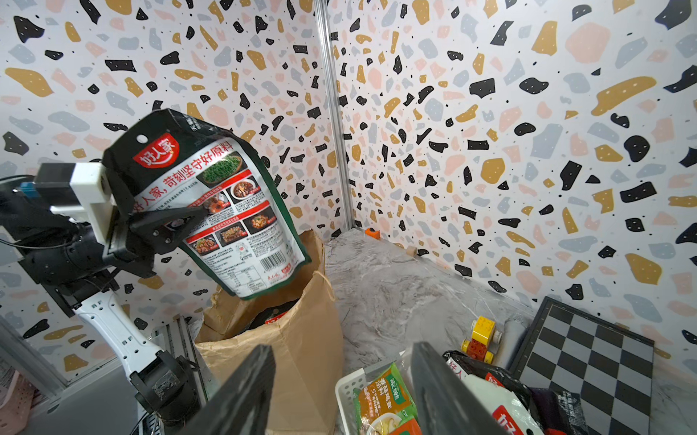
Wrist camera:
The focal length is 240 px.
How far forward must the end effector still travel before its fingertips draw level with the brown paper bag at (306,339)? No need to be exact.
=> 8 in
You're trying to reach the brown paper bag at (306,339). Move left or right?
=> left
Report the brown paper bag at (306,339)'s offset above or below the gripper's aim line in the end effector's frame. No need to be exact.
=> down 10 in
